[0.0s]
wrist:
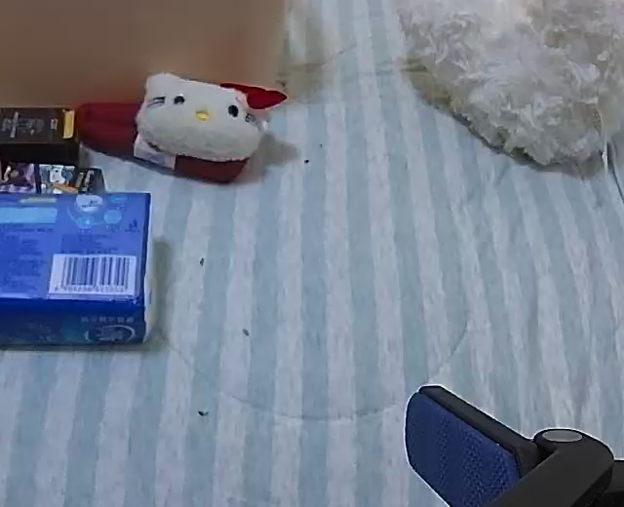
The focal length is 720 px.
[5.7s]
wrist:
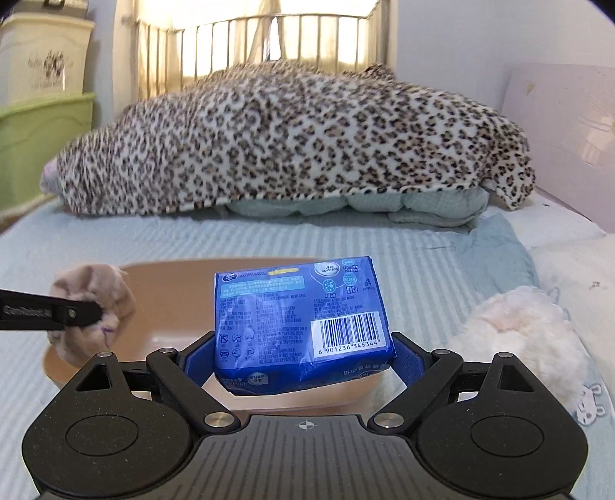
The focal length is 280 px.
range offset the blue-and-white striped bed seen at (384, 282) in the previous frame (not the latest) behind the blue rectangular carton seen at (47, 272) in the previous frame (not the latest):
7.1 cm
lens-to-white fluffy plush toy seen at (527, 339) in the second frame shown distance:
21.4 cm
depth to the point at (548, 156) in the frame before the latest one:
45.0 cm
